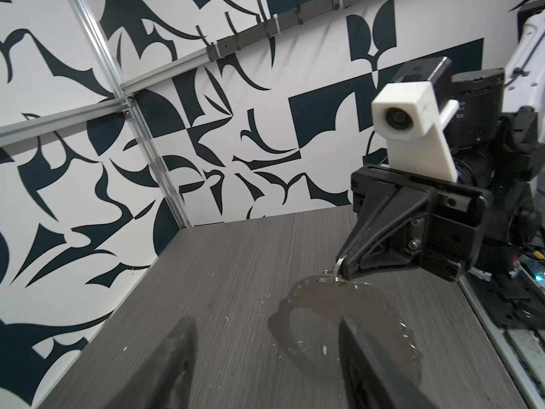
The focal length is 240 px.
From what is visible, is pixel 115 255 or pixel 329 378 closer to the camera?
pixel 329 378

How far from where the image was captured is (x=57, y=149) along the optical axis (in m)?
0.52

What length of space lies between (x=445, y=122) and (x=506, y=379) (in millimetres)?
307

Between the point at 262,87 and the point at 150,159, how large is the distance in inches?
17.25

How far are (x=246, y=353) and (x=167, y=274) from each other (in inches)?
13.75

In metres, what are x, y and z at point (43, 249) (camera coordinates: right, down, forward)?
(-0.473, 0.087, 0.476)

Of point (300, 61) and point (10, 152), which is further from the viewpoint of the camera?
point (300, 61)

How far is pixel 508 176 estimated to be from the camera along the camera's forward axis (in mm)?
258

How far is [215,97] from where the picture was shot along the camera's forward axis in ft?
2.22

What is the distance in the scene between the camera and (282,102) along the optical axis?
654 millimetres

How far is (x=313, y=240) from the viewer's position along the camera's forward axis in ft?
1.95

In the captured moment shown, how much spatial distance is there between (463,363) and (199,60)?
75.7 cm

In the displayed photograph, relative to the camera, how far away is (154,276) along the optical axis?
650 millimetres

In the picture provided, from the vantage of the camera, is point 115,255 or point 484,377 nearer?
point 484,377

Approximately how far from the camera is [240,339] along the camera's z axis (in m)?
0.42

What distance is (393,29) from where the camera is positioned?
539mm

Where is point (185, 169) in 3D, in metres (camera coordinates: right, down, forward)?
(-0.304, -0.115, 0.811)

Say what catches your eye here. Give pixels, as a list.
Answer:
- key ring [338, 267]
